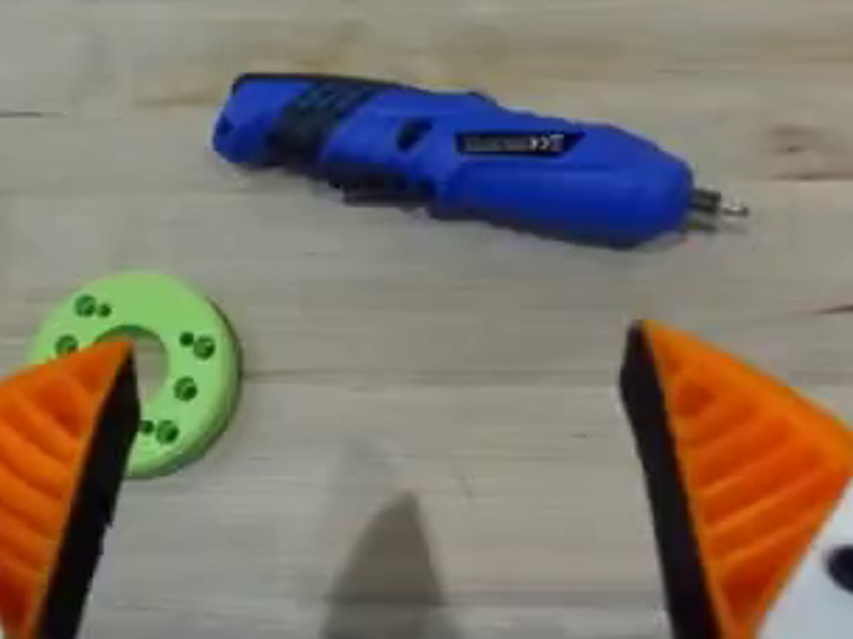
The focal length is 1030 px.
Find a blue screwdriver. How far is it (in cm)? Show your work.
Position in the image: (441, 152)
Endpoints: (224, 112), (745, 207)
Apparent size = √((745 − 224)² + (207 − 112)²) = 530 px
Real size ≈ 23.1 cm
Depth = focal length × real size ÷ apparent size = 1030 × 23.1 ÷ 530 = 44.9 cm
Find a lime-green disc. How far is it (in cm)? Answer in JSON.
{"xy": [130, 304], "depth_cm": 44.2}
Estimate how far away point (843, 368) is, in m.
0.415
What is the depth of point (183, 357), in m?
0.430
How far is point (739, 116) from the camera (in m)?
0.458
